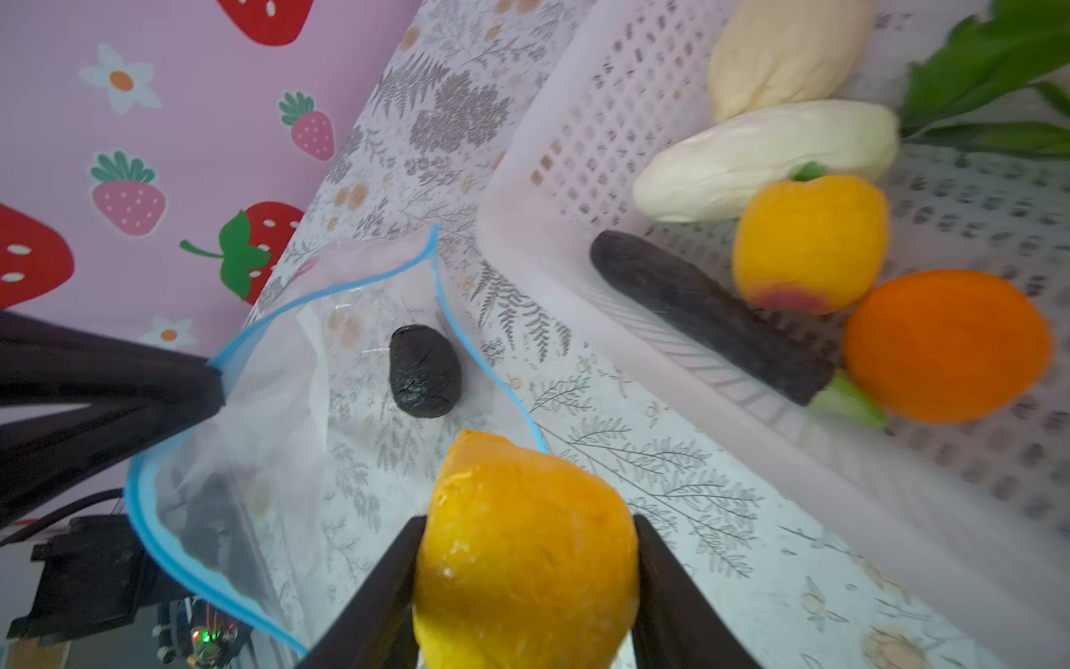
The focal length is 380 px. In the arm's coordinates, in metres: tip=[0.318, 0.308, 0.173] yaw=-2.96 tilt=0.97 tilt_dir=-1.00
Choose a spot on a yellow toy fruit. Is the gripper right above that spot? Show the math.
Yellow toy fruit: at (525, 595)
Where the gripper would land: (525, 539)
Offset right in the image ≈ 0.012 m
Offset up in the image ≈ -0.006 m
Image right, in the arm's axes = (cos(yaw), sin(yaw)) = (cos(-2.96), sin(-2.96)) = (-0.984, -0.181)
Image up, in the arm's axes = (-sin(yaw), cos(yaw)) = (0.181, -0.984)
Move = offset right * image right + offset up * image up = 0.012 * (-0.984, -0.181) + (-0.006) * (0.181, -0.984) = (-0.013, 0.004) m
Target = tip + move = (0.318, 0.308) + (-0.013, 0.004) = (0.305, 0.312) m
Distance to move = sqrt((-0.013)^2 + 0.004^2) = 0.014 m
Lined up (within 0.02 m)? 0.014 < 0.02, so yes
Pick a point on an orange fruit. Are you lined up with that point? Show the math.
Orange fruit: at (949, 342)
Where the gripper would land: (525, 539)
Offset right in the image ≈ 0.130 m
Offset up in the image ≈ 0.059 m
Image right, in the arm's axes = (cos(yaw), sin(yaw)) = (cos(-2.96), sin(-2.96)) = (-0.984, -0.181)
Image up, in the arm's axes = (-sin(yaw), cos(yaw)) = (0.181, -0.984)
Move = offset right * image right + offset up * image up = 0.130 * (-0.984, -0.181) + 0.059 * (0.181, -0.984) = (-0.117, -0.082) m
Target = tip + move = (0.318, 0.308) + (-0.117, -0.082) = (0.201, 0.226) m
Distance to move = sqrt((-0.117)^2 + (-0.082)^2) = 0.143 m
Lined up (within 0.02 m)? 0.143 >= 0.02, so no
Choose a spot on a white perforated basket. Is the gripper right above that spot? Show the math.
White perforated basket: at (614, 89)
Where the gripper would land: (525, 539)
Offset right in the image ≈ 0.024 m
Offset up in the image ≈ 0.218 m
Image right, in the arm's axes = (cos(yaw), sin(yaw)) = (cos(-2.96), sin(-2.96)) = (-0.984, -0.181)
Image up, in the arm's axes = (-sin(yaw), cos(yaw)) = (0.181, -0.984)
Move = offset right * image right + offset up * image up = 0.024 * (-0.984, -0.181) + 0.218 * (0.181, -0.984) = (0.016, -0.219) m
Target = tip + move = (0.318, 0.308) + (0.016, -0.219) = (0.334, 0.089) m
Distance to move = sqrt(0.016^2 + (-0.219)^2) = 0.220 m
Lined up (within 0.02 m)? 0.220 >= 0.02, so no
